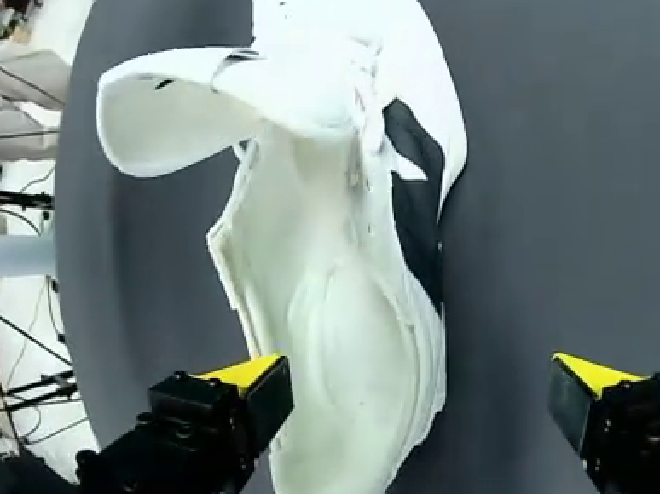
Prompt: Pixel <193, 430> is how far from the camera (inches)? Format: JSON
Response: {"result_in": 2.7}

Prompt: Give me the range from the camera to pixel <534, 118>. (in inches) Format: JSON
Response: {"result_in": 7.2}

Prompt: Pixel <137, 295> is how far from the camera (inches)? Format: JSON
Response: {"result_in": 11.3}

Prompt: How far from pixel <133, 183> is pixel <599, 77> (inches)? Format: JSON
Response: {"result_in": 14.8}

Prompt: Pixel <457, 200> — depth (inches)? Format: JSON
Response: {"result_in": 7.9}

